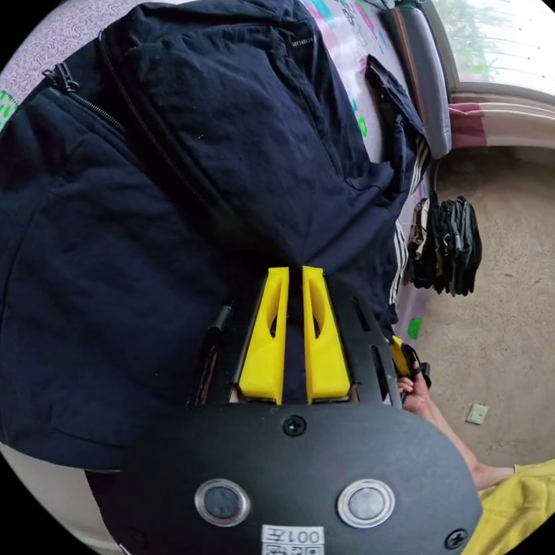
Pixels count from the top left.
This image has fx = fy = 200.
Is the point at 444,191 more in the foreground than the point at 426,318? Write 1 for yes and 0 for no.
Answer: 0
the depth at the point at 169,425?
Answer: 47mm
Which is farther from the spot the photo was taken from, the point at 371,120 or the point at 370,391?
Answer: the point at 371,120
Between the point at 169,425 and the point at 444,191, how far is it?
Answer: 1833mm
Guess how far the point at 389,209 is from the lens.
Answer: 379mm
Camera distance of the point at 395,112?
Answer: 328mm
